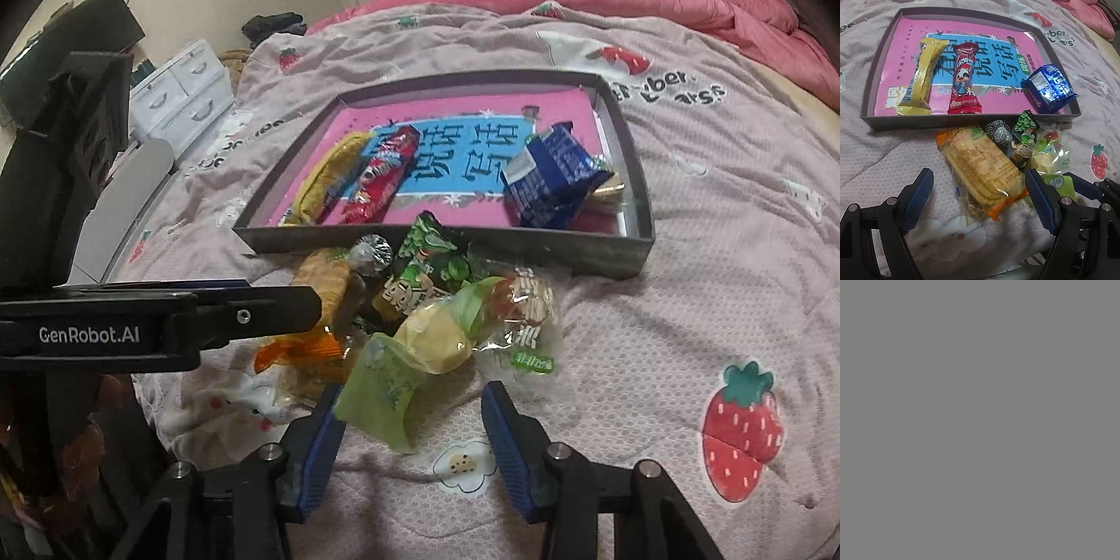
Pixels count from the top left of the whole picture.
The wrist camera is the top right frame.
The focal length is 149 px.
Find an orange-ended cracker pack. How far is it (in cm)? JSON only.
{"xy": [981, 169], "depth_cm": 12.4}
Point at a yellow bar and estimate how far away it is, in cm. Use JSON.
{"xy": [923, 77], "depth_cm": 14.5}
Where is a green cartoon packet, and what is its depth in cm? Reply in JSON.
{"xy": [1024, 135], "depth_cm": 16.2}
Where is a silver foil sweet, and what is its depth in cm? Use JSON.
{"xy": [1000, 131], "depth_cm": 14.9}
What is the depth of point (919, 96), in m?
0.144
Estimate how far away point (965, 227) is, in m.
0.136
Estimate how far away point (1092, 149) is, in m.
0.225
